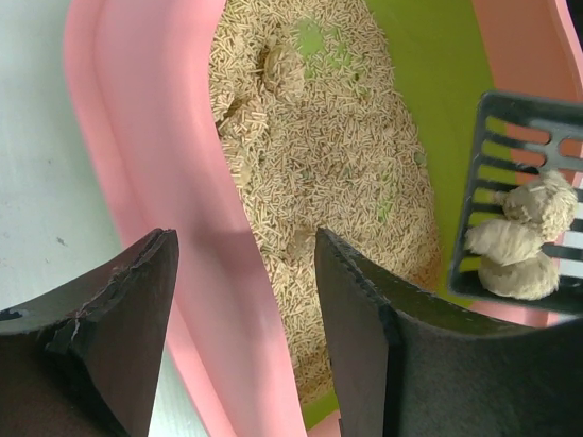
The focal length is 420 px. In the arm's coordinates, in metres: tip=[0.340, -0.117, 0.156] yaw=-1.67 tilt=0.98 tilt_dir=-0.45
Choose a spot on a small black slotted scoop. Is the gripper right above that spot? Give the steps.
Small black slotted scoop: pixel (544, 120)
Spot straight below the gripper: (243, 236)
Offset right in the image ≈ 0.140 m
Offset up in the image ≈ 0.049 m
Image right, in the arm's axes = (cos(yaw), sin(yaw)) = (cos(-1.67), sin(-1.67)) = (-0.099, -0.995)
Image up, in the arm's axes = (-sin(yaw), cos(yaw)) = (0.995, -0.099)
Move = offset right × image right + offset up × image up = 0.140 × (-0.099, -0.995) + 0.049 × (0.995, -0.099) = (0.035, -0.144) m
Goal = tip + move = (0.340, -0.117) + (0.035, -0.144) = (0.375, -0.261) m
Distance to move = √(0.035² + (-0.144)²) = 0.148 m
Lined up (within 0.02 m)? 0.148 ≥ 0.02, so no
